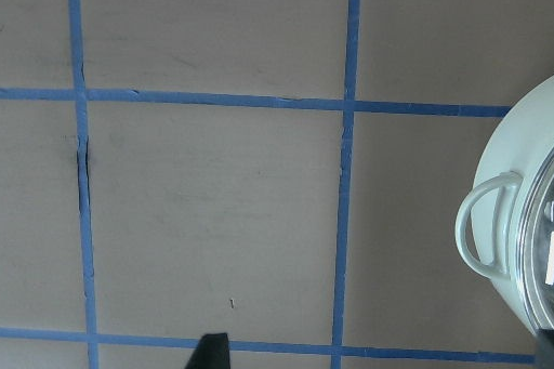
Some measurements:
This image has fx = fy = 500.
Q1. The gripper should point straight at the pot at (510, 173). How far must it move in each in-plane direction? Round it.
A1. Slide 0.10 m right and 0.03 m up.

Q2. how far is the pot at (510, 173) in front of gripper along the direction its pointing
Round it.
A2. 0.18 m or so.

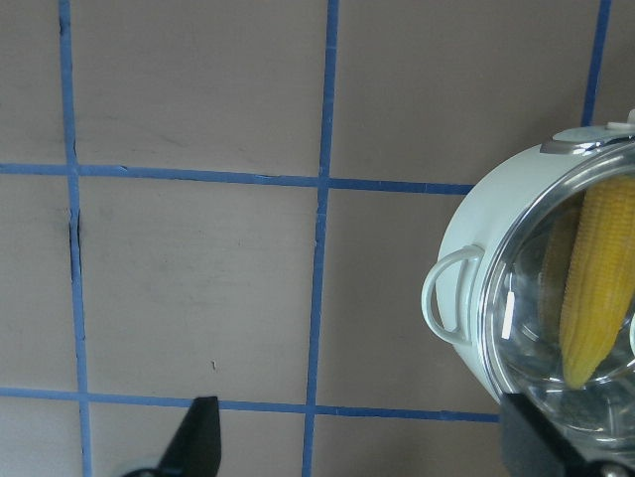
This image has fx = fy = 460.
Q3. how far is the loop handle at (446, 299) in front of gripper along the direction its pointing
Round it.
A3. 0.21 m or so.

